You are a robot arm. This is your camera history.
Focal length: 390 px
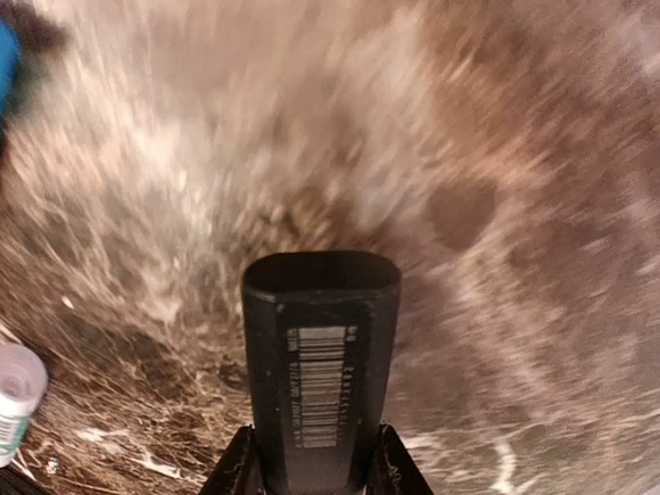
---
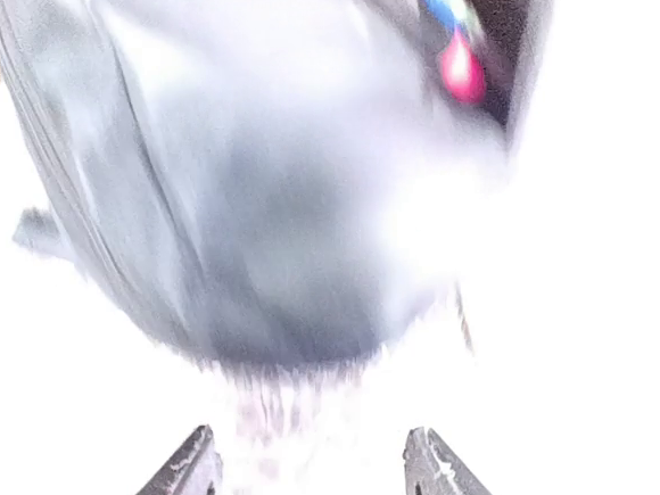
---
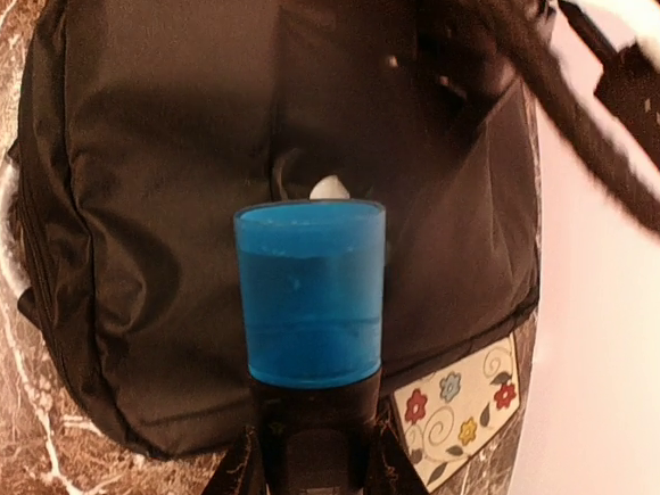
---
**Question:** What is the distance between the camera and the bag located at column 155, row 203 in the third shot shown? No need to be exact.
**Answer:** I'd say 7 inches.

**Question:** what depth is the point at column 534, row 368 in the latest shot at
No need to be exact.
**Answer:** 22 inches or so.

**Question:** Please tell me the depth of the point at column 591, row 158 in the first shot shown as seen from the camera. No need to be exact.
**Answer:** I'd say 3 inches.

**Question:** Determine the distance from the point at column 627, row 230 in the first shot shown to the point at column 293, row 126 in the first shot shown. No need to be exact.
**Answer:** Close to 3 inches.

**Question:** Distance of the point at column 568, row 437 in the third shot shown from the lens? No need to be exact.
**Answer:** Somewhere near 19 inches.

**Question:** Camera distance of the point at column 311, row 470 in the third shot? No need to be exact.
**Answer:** Roughly 3 inches from the viewpoint.

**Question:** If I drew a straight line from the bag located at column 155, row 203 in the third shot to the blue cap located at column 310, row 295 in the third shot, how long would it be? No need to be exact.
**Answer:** Roughly 6 inches.

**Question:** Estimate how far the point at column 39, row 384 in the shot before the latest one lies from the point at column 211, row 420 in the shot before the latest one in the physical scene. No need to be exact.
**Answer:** Straight line: 4 inches.

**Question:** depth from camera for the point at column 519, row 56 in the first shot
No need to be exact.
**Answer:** It's about 2 inches away.

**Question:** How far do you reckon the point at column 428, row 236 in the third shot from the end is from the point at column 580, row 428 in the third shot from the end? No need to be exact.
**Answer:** It comes to 4 inches.

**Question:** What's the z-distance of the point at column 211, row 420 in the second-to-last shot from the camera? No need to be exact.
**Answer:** Roughly 8 inches.

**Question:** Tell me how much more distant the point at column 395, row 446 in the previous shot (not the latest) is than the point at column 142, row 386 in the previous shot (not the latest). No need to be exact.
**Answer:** 4 inches more distance.

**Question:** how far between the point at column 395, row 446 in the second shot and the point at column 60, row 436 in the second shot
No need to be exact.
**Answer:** Straight line: 10 inches.

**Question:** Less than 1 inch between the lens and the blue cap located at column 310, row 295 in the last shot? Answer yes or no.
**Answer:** No.

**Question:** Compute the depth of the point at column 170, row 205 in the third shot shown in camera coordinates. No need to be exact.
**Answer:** Estimated at 7 inches.

